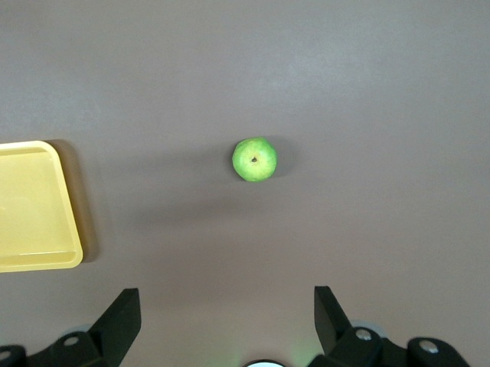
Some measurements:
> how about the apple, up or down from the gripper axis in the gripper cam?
I'd say up.
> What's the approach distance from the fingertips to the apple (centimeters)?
Roughly 33.4 centimeters.
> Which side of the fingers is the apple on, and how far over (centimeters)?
2.7 centimeters to the right, approximately.
